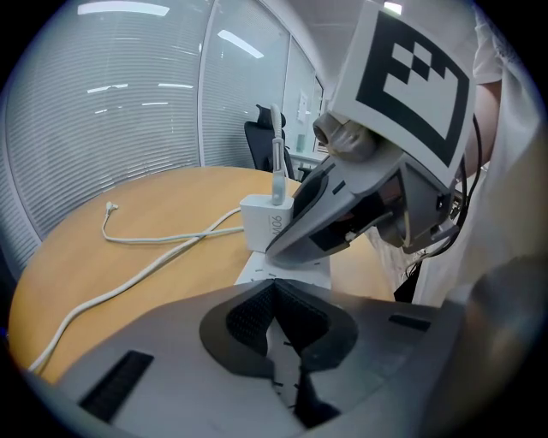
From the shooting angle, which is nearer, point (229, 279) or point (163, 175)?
point (229, 279)

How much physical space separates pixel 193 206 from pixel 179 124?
2.265 ft

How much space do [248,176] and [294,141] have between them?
1.781m

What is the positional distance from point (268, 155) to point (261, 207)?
97.3 centimetres

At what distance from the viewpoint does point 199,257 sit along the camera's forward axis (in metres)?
0.148

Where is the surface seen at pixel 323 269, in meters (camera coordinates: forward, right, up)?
(0.125, 0.053, -0.055)

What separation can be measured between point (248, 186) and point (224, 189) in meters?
0.073

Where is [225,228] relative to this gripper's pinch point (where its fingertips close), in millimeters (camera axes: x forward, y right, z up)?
(79, -79, 35)

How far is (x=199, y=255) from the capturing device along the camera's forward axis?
0.493ft

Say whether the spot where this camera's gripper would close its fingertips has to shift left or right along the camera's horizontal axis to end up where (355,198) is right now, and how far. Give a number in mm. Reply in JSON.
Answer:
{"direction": "right", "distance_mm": 52}

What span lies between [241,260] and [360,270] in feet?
0.521

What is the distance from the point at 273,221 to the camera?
127mm

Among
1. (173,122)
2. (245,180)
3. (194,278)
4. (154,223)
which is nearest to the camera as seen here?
(194,278)

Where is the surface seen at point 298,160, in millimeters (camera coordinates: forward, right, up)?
(1343, 284, 626)

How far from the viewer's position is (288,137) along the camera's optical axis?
165.4 cm

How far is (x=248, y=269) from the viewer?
0.120m

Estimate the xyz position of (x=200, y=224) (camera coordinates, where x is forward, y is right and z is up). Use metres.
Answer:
(0.208, -0.125, -0.013)

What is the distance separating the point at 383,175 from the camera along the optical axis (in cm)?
7.8

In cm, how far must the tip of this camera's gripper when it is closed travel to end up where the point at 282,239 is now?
3.4

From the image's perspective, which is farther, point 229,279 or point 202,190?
point 202,190

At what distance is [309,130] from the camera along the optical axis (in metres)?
2.204

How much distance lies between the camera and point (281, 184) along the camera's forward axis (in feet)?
0.352

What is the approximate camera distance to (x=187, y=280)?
0.391 feet

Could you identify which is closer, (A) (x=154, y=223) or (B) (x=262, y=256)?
(B) (x=262, y=256)

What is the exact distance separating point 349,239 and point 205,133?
98.4 centimetres

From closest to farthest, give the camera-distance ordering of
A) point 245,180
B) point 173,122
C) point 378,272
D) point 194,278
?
1. point 194,278
2. point 378,272
3. point 245,180
4. point 173,122

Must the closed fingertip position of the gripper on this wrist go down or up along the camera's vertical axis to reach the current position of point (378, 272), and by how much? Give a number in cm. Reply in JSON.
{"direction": "down", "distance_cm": 2.5}
